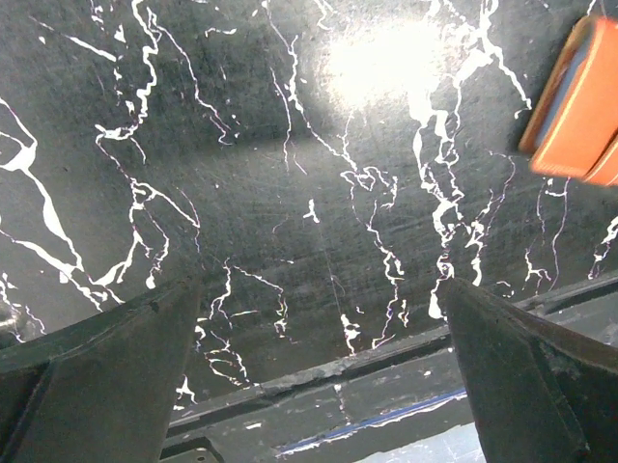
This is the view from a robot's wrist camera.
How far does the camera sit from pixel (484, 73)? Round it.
21 centimeters
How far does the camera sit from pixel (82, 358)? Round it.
8 centimeters
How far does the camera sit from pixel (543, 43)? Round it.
21 centimeters
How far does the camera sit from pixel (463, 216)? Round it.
26 centimeters
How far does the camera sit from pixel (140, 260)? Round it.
23 centimeters
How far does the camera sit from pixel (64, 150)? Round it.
20 centimeters
